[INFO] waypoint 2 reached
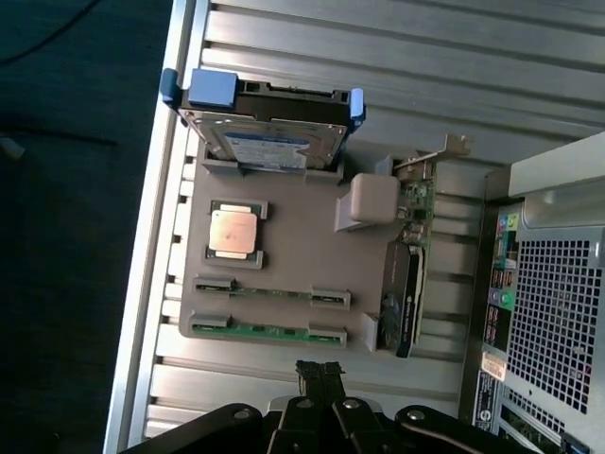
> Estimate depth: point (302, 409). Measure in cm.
Around 10.2 cm
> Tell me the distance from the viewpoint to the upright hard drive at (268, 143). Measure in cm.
Around 26.3 cm
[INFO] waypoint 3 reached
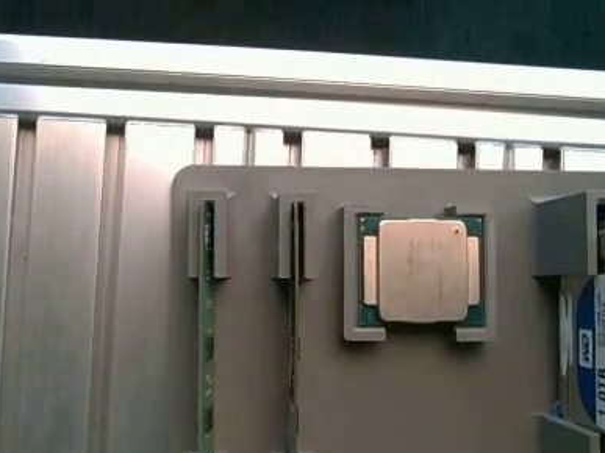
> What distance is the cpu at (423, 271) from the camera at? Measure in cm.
Around 26.1 cm
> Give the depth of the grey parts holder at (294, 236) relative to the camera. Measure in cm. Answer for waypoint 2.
Around 36.3 cm
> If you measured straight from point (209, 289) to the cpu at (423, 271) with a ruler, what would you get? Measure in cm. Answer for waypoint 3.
Around 8.8 cm
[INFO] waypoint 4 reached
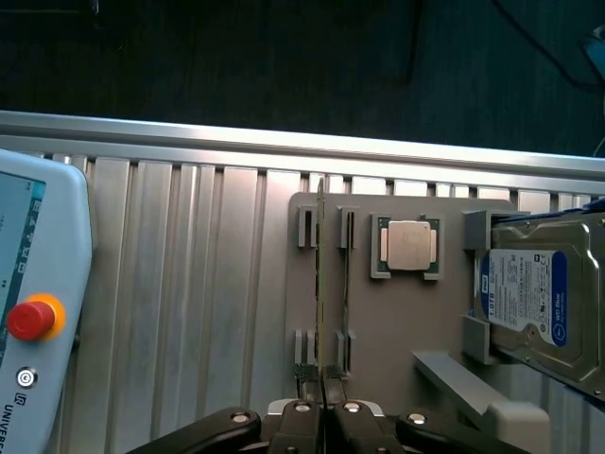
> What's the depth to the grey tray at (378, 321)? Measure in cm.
Around 33.4 cm
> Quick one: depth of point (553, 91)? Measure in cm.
Around 126.5 cm
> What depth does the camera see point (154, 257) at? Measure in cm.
Around 33.9 cm
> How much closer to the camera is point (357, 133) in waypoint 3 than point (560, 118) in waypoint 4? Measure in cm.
97.1 cm
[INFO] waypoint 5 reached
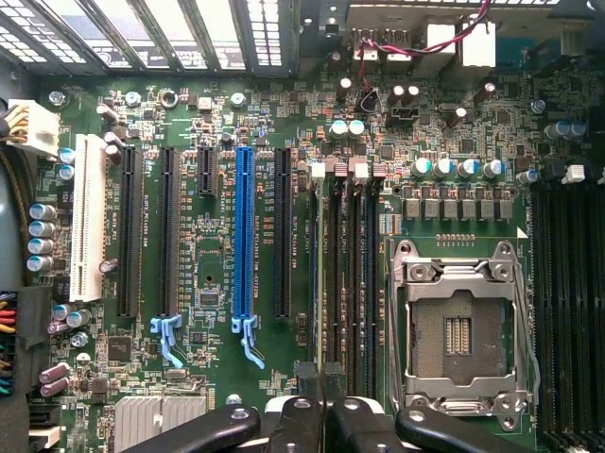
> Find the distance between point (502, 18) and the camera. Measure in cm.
Around 18.4 cm
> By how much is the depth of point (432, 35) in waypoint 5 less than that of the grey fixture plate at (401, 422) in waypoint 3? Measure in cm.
8.4 cm
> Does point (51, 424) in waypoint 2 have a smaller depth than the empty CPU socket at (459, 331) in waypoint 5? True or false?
False
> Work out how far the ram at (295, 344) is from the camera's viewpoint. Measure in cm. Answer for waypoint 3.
Around 24.8 cm
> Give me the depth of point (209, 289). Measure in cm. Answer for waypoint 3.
Around 25.1 cm
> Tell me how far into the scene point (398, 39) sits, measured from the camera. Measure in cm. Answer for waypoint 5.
Around 19.6 cm
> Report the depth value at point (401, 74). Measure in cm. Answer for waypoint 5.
Around 20.8 cm
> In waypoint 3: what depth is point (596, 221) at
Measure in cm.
Around 24.7 cm
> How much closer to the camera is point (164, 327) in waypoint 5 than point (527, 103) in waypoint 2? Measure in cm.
19.7 cm
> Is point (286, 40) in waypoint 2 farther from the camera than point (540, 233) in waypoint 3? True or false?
True
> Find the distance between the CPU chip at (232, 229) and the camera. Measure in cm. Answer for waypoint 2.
Around 34.8 cm
